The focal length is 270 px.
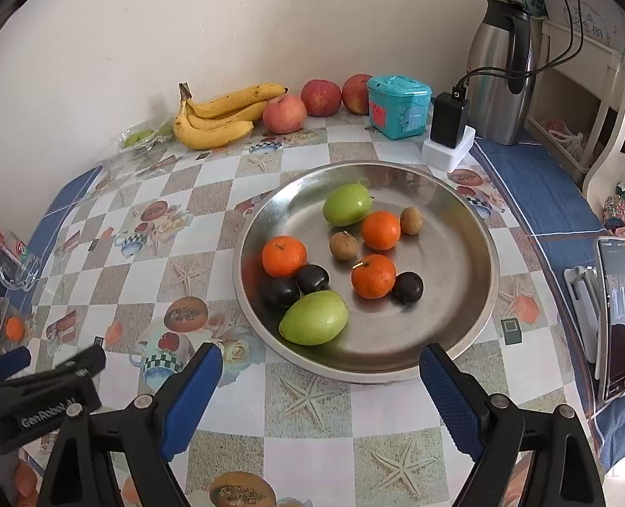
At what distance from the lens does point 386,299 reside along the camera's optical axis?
0.717 feet

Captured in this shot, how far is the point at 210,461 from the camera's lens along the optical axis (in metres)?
0.15

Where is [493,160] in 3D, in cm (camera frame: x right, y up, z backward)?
(27.0, 14.7, -32.1)

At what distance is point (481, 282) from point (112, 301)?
394mm

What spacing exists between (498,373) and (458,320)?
0.06m

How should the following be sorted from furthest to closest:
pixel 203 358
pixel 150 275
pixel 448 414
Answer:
pixel 150 275, pixel 203 358, pixel 448 414

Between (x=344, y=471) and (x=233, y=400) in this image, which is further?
(x=233, y=400)

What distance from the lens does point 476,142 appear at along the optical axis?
35.2 centimetres

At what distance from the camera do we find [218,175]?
0.36 m

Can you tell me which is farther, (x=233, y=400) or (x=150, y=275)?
(x=150, y=275)

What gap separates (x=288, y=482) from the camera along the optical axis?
13.8 centimetres

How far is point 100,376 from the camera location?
0.20 meters

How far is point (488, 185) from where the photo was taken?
0.948ft

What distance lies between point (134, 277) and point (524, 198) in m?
0.51

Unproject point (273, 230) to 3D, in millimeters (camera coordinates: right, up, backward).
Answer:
(-39, 23, -267)

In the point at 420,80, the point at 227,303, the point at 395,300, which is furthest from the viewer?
the point at 420,80

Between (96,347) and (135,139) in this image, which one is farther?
(135,139)

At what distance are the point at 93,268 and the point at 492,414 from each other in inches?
17.74

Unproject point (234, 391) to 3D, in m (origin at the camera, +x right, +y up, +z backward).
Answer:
(-0.063, -0.109, -0.186)

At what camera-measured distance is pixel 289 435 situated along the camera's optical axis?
16.2 cm

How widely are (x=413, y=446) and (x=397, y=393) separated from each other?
0.143ft

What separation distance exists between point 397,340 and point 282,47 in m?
0.53

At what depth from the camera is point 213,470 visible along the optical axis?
14.5 cm
